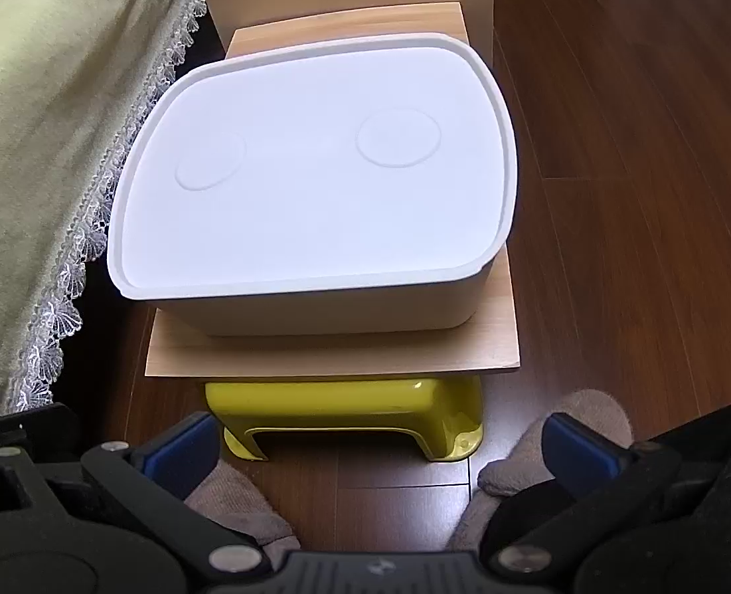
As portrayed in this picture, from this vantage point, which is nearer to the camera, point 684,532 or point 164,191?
point 684,532

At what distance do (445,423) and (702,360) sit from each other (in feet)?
1.248

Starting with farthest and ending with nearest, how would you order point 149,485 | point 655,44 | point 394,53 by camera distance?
point 655,44, point 394,53, point 149,485

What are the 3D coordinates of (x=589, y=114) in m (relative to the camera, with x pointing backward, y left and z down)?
(-0.769, -0.400, -0.327)

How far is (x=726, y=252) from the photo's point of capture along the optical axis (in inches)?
23.78

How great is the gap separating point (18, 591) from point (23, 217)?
1.788 ft

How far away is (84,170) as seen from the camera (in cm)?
57.3

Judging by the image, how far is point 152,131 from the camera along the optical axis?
39.8cm

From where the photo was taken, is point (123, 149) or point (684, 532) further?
point (123, 149)

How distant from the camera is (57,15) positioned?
48.6cm

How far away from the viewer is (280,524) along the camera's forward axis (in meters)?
0.453

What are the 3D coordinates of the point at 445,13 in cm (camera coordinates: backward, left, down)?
(-57.6, -10.6, -38.2)

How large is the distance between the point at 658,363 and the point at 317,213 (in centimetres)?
48.4

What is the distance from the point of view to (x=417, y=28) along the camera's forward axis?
1.860 feet

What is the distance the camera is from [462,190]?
0.315m

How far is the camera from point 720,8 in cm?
95.9

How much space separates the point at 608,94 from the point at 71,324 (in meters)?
0.956
